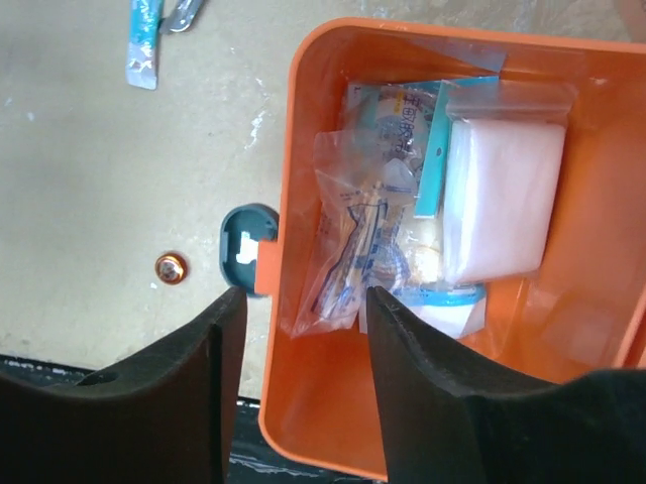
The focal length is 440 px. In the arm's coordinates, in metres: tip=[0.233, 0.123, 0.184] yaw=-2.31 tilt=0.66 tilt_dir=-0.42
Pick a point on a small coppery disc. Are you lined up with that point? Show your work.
Small coppery disc: pixel (170, 266)
Where the gripper would land if lowered straight down: (353, 223)
Offset right in the picture ≈ -0.155 m
Offset up in the picture ≈ -0.055 m
Picture right, in the arm's axes = (cos(yaw), sin(yaw)) = (cos(-2.31), sin(-2.31)) = (-0.674, -0.739)
Picture up, in the arm's axes = (-sin(yaw), cos(yaw)) = (0.739, -0.674)
Move = offset right × picture right + offset up × picture up = -0.155 × (-0.674, -0.739) + (-0.055) × (0.739, -0.674) = (0.064, 0.152) m
Goal = tip + move = (0.233, 0.123) + (0.064, 0.152) = (0.297, 0.275) m
Distance to move = √(0.064² + 0.152²) = 0.165 m
Lined up (within 0.02 m)? 0.165 ≥ 0.02, so no
